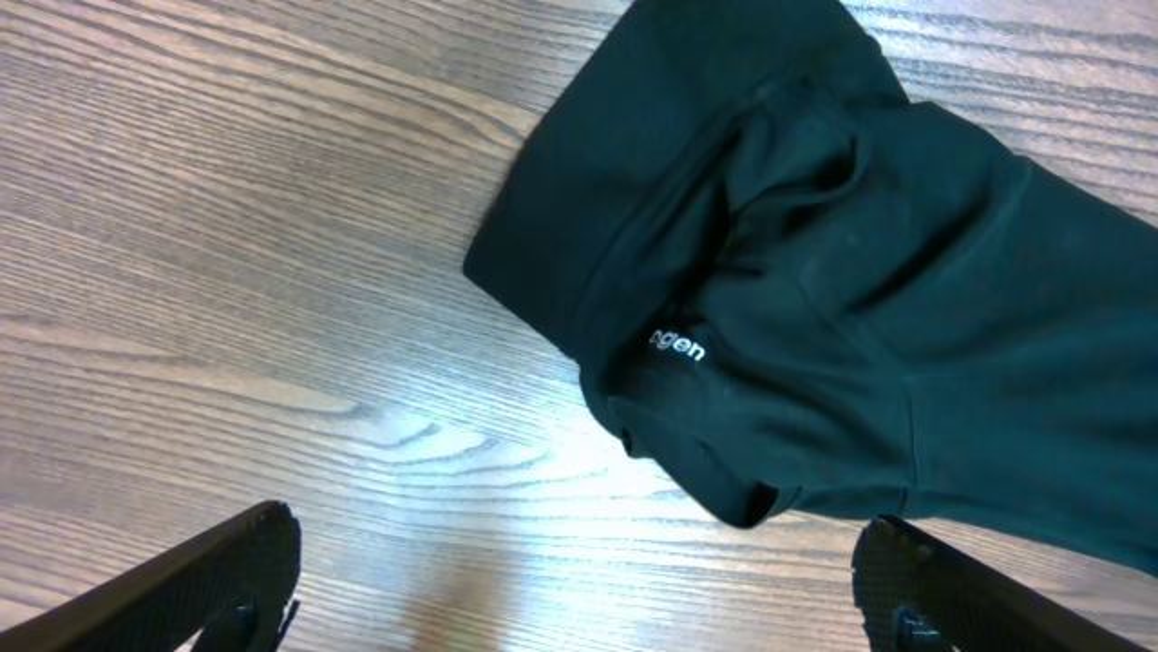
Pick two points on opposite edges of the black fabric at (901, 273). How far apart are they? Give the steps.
True size ≈ 21.3 cm
Endpoints: (726, 520), (996, 141)
Size in pixels = √((996 - 726)² + (520 - 141)²) = 465 px
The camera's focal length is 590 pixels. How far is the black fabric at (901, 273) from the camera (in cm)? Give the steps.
Distance = focal length · true size / size in pixels = 590 · 21.3 / 465 = 27.0 cm
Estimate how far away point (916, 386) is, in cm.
27.7
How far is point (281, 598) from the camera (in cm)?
9.1
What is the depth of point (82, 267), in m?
0.275
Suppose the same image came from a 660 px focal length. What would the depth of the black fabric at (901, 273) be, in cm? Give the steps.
Distance = focal length · true size / size in pixels = 660 · 21.3 / 465 = 30.2 cm
